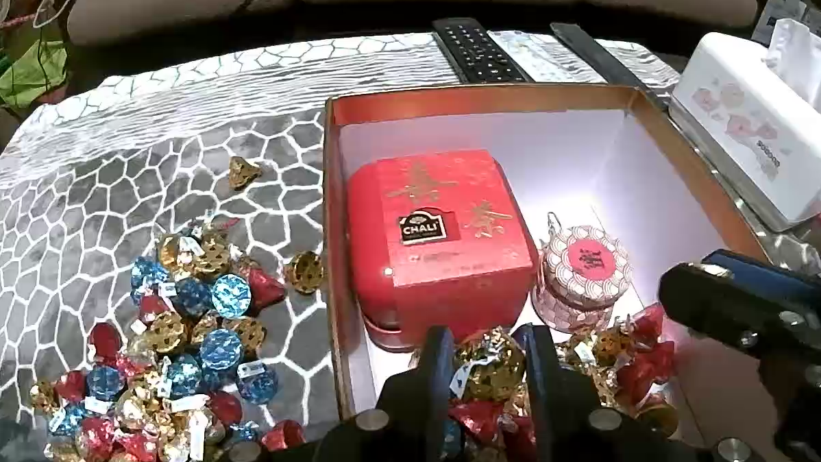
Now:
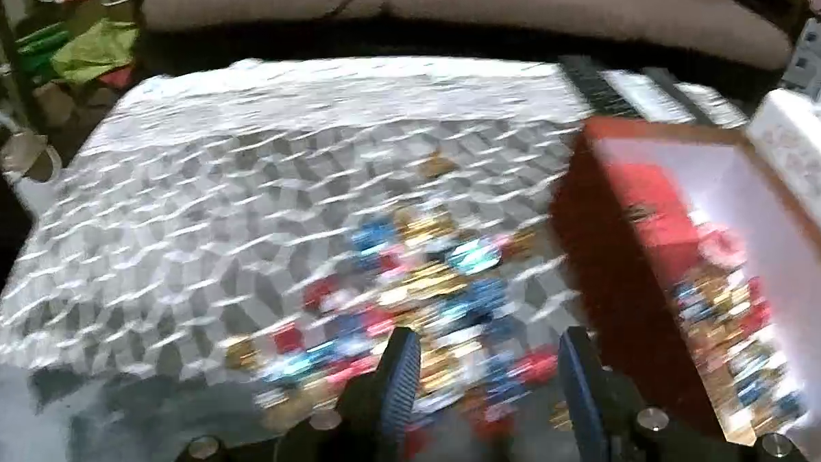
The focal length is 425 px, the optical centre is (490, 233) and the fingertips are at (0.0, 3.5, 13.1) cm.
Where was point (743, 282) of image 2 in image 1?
[634, 313]
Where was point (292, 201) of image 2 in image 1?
[111, 231]
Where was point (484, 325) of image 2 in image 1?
[232, 385]
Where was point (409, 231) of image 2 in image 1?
[176, 265]
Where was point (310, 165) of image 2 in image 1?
[135, 187]
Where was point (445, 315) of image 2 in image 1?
[176, 374]
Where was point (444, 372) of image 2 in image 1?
[177, 442]
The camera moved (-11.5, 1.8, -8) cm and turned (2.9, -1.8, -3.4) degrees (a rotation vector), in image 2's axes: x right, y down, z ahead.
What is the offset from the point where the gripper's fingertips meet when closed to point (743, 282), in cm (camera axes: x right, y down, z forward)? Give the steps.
Same point in image 1: (634, 313)
Lens distortion: too large to triangulate
Estimated depth ≈ 30.2 cm
Right of the camera ≈ 20.8 cm
Down from the camera ≈ 4.0 cm
From the fingertips = (right, down, depth) - fingertips = (20.8, 4.0, 30.2) - (0.0, 3.5, 13.1) = (20.8, 0.5, 17.1) cm
Between the fingers? no
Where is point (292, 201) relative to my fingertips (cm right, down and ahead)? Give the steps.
Same point in image 1: (111, 231)
Lens distortion: too large to triangulate
Estimated depth ≈ 29.6 cm
Right of the camera ≈ -15.0 cm
Down from the camera ≈ -2.4 cm
From the fingertips = (right, down, depth) - fingertips = (-15.0, -2.4, 29.6) - (0.0, 3.5, 13.1) = (-15.0, -5.9, 16.5) cm
Between the fingers? no
